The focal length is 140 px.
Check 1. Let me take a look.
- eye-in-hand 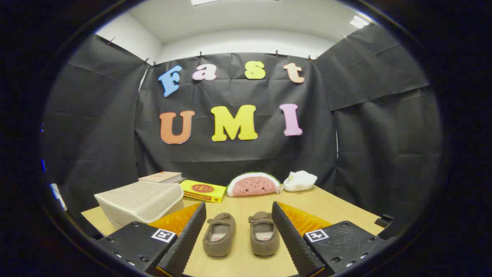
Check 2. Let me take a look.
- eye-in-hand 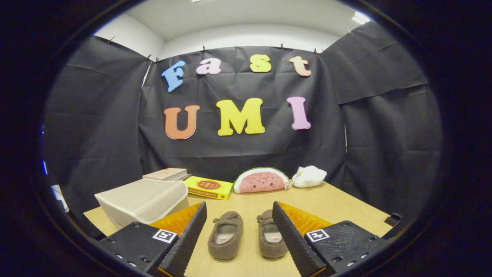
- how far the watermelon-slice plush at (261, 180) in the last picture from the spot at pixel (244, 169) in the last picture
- It comes to 0.340 m.
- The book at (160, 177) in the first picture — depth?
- Estimated at 0.655 m.
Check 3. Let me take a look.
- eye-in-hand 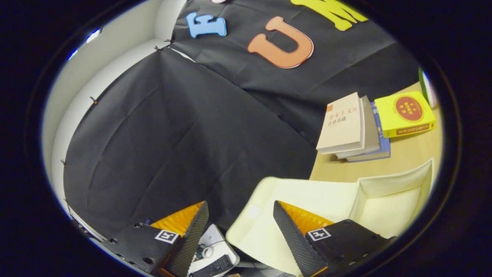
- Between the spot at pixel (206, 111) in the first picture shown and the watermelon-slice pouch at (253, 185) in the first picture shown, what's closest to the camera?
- The watermelon-slice pouch at (253, 185) in the first picture shown.
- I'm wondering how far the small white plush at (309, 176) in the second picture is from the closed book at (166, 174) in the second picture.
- Straight line: 0.794 m.
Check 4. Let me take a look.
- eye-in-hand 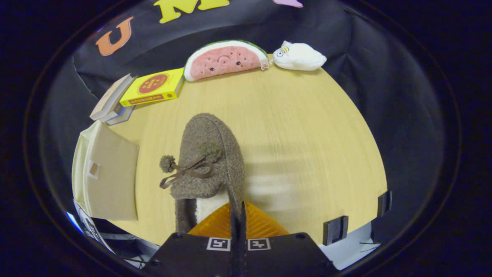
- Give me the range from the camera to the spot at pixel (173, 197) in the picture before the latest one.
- Close to 0.659 m.
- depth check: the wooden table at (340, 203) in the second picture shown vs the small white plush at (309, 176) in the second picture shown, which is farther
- Looks like the small white plush.
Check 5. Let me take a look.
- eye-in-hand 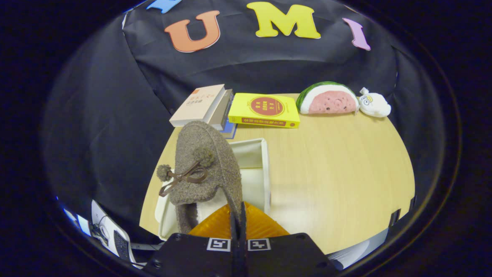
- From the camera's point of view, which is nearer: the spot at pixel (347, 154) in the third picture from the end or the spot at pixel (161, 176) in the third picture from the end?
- Looks like the spot at pixel (347, 154) in the third picture from the end.
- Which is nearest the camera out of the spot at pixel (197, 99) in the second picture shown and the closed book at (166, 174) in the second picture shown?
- That's the closed book at (166, 174) in the second picture shown.
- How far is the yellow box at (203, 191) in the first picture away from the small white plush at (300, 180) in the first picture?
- I'd say 0.528 m.
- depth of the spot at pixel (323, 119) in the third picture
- I'd estimate 0.762 m.
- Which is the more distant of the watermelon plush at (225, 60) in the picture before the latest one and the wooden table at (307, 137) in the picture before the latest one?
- The watermelon plush, by depth.
